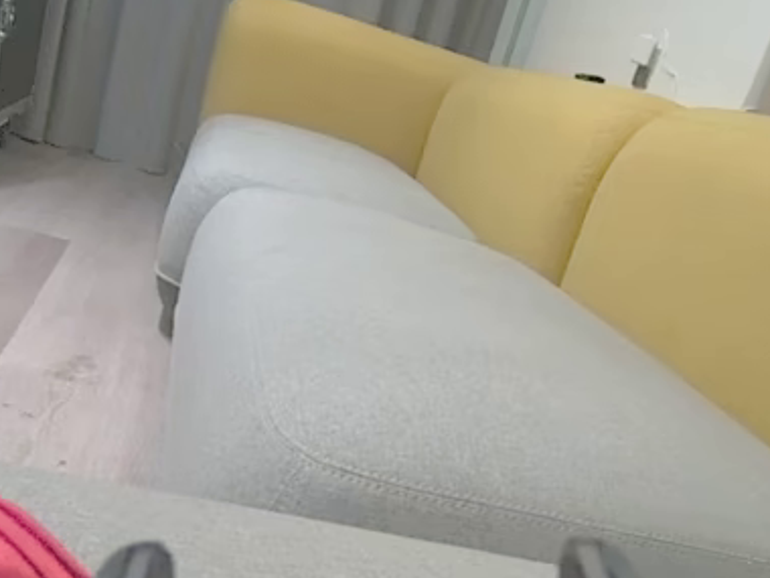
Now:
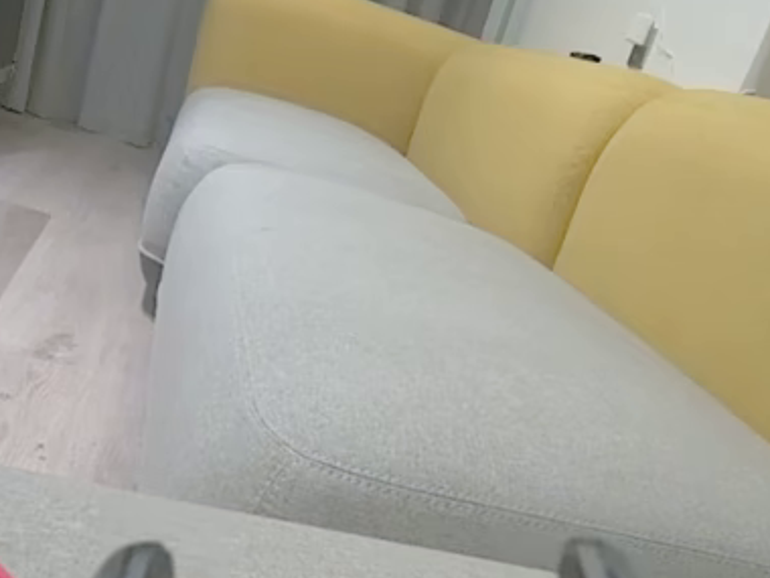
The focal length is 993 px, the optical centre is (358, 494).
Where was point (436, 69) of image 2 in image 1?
[444, 94]
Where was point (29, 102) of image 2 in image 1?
[47, 132]
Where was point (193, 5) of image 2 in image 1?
[206, 36]
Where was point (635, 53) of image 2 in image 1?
[639, 74]
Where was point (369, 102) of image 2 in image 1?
[379, 126]
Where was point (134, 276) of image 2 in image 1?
[151, 299]
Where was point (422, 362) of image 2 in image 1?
[429, 371]
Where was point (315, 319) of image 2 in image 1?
[326, 333]
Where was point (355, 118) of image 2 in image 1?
[365, 142]
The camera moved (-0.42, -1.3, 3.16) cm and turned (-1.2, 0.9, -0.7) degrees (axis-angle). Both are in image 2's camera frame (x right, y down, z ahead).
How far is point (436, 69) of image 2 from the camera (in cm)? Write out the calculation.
Match in image 1: (444, 94)
Lens distortion: small
With the camera's turn undone = (444, 94) rotated by (1.2, -0.9, 0.7) degrees = (434, 71)
Parallax in x = 434 - 436 = -2 px, too small to triangulate
Depth by eye ≈ 263.4 cm
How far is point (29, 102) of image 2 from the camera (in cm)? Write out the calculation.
Match in image 1: (47, 132)
Lens distortion: small
With the camera's turn undone = (47, 132) rotated by (1.2, -0.9, 0.7) degrees = (32, 102)
Parallax in x = 32 - 29 = 3 px, too small to triangulate
Depth by eye ≈ 329.3 cm
